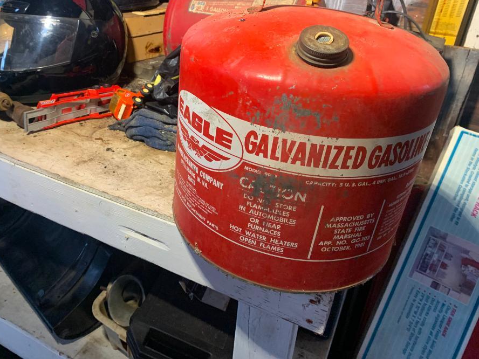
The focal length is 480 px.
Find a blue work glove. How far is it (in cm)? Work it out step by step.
Pixel: (149, 129)
Edges: (110, 124), (175, 136)
Apparent span = sqrt((175 - 110)^2 + (136 - 124)^2) = 66 px
True span ≈ 12.0 cm
Depth = focal length * true span / apparent span = 480 * 12.0 / 66 = 87.3 cm
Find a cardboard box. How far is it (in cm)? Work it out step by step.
Pixel: (145, 33)
Edges: (138, 60), (151, 9)
Apparent span = sqrt((151 - 138)^2 + (60 - 9)^2) = 53 px
True span ≈ 13.8 cm
Depth = focal length * true span / apparent span = 480 * 13.8 / 53 = 125.0 cm
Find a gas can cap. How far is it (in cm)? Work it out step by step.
Pixel: (323, 46)
Edges: (298, 40), (349, 52)
Apparent span = sqrt((349 - 298)^2 + (52 - 40)^2) = 52 px
True span ≈ 5.3 cm
Depth = focal length * true span / apparent span = 480 * 5.3 / 52 = 48.9 cm
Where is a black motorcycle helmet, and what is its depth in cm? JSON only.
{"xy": [56, 39], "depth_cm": 96.4}
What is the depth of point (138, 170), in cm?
78.3
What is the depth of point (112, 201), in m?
0.703
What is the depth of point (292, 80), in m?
0.469
